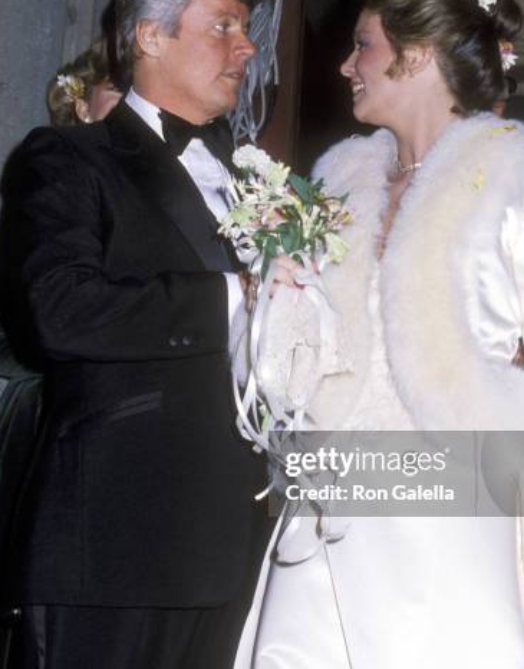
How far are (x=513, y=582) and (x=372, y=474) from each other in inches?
11.9

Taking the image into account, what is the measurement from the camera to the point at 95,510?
2.02 m

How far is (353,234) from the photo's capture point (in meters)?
2.29

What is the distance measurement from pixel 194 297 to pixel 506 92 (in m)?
0.83

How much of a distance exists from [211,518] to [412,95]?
94 cm

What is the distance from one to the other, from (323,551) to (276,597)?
0.12 metres

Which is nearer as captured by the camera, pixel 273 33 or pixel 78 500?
pixel 78 500

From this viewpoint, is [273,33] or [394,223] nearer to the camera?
[394,223]

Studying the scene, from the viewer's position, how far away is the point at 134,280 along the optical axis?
2.14m

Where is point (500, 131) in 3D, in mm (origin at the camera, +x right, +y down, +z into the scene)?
(445, -379, 2232)

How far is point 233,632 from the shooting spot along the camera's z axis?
2.23 metres

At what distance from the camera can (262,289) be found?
2057 millimetres

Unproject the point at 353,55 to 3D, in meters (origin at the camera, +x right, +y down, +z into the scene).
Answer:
(0.19, -0.58, 2.49)

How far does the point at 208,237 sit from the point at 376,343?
37 cm

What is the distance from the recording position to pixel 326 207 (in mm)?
2124

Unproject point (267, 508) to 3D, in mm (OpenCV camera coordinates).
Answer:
(11, 340, 2344)

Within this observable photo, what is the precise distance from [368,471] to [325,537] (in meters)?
0.14

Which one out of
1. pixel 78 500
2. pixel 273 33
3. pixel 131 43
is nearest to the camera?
pixel 78 500

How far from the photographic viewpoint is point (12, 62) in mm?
3116

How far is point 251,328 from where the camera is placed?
206cm

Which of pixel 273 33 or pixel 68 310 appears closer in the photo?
pixel 68 310

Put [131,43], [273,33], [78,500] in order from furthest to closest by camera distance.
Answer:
[273,33], [131,43], [78,500]

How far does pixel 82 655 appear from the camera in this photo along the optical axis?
6.50 feet
